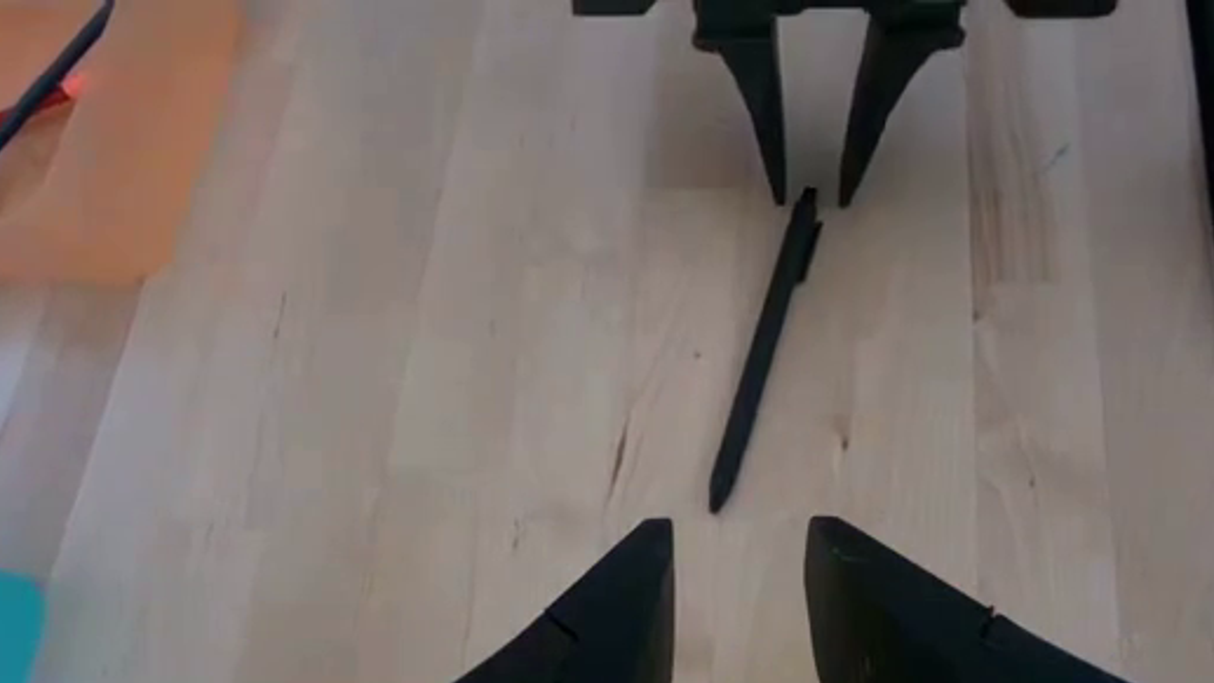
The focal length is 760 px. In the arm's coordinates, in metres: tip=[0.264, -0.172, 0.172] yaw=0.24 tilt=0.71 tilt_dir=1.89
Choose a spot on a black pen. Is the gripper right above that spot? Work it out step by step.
Black pen: at (759, 353)
Where the gripper would land: (729, 658)
Offset right in the image ≈ 0.015 m
Offset up in the image ≈ 0.118 m
Image right, in the arm's axes = (cos(yaw), sin(yaw)) = (cos(0.24), sin(0.24)) = (0.971, 0.238)
Image up, in the arm's axes = (-sin(yaw), cos(yaw)) = (-0.238, 0.971)
Move = offset right × image right + offset up × image up = 0.015 × (0.971, 0.238) + 0.118 × (-0.238, 0.971) = (-0.014, 0.118) m
New position = tip + move = (0.264, -0.172) + (-0.014, 0.118) = (0.250, -0.054) m
Length of the move = √((-0.014)² + 0.118²) = 0.119 m
Lined up (within 0.02 m)? 0.119 ≥ 0.02, so no
